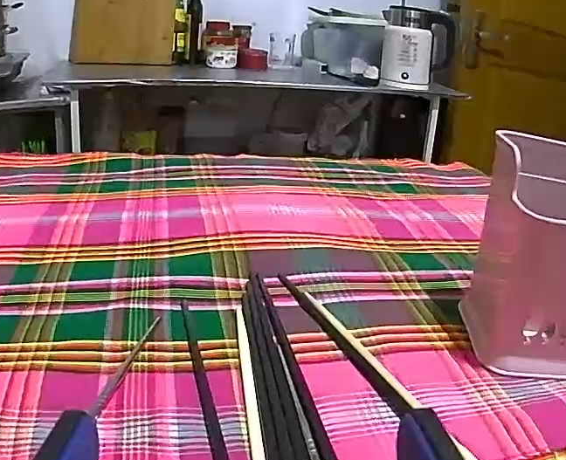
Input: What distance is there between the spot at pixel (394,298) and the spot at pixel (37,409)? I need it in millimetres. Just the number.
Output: 264
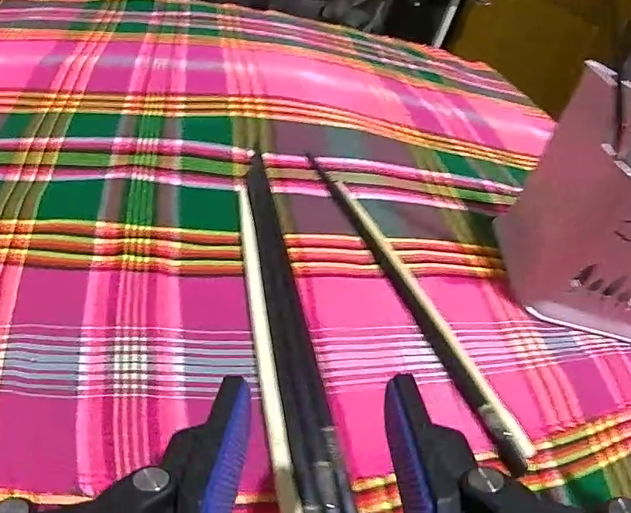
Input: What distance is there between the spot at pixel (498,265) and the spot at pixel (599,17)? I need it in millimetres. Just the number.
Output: 1856
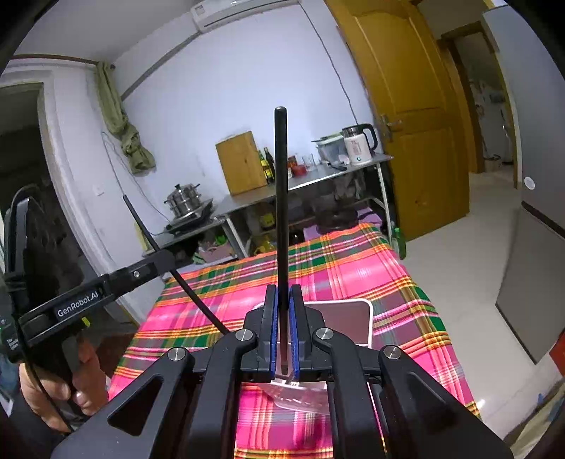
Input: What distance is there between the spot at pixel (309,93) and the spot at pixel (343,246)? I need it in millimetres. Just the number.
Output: 1372
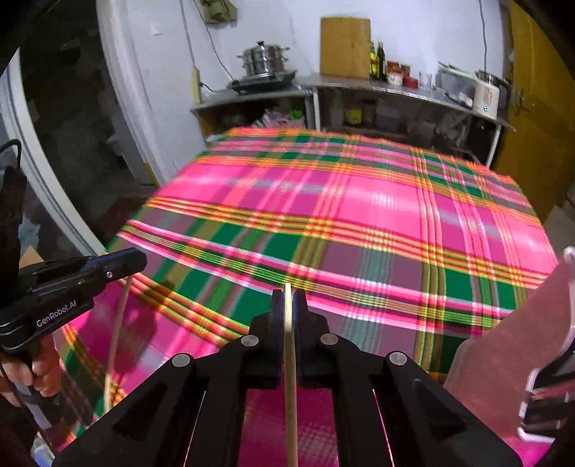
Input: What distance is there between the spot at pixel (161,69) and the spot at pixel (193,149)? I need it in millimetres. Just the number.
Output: 573
